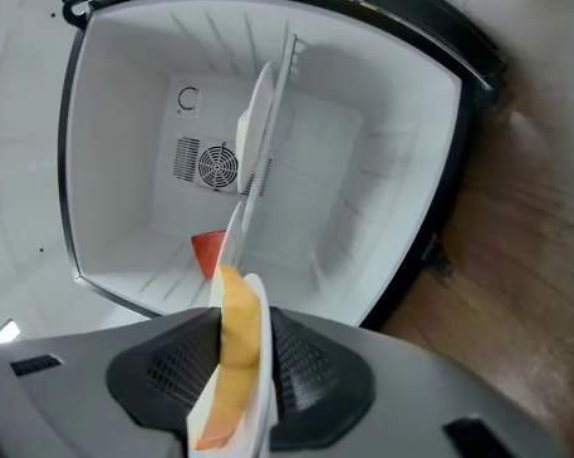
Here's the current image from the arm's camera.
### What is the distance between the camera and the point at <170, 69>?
23.5cm

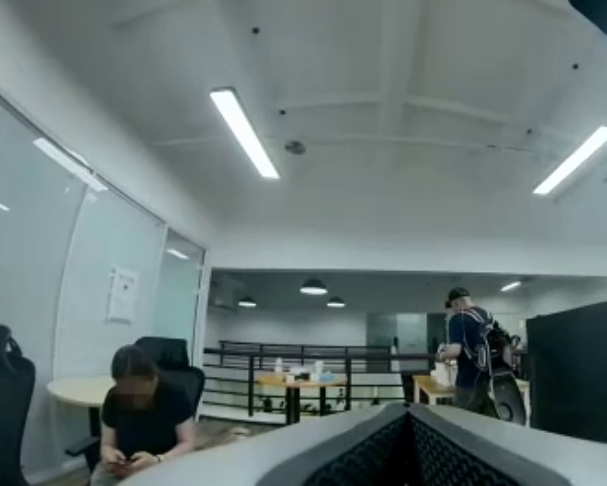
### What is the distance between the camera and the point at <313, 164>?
416.9cm

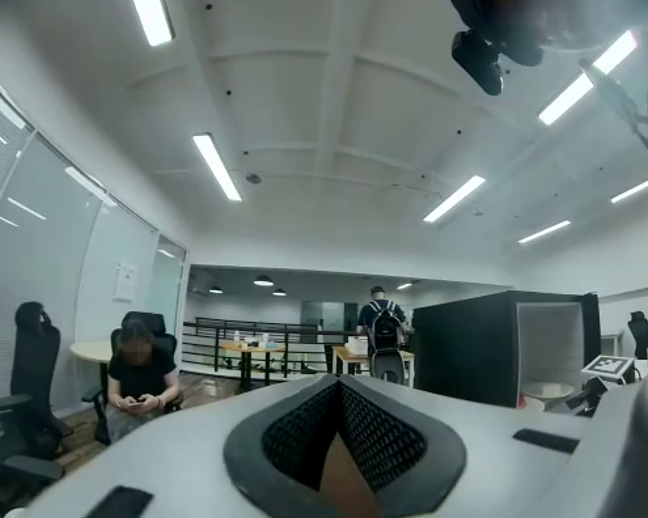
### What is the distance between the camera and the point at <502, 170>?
256.8cm

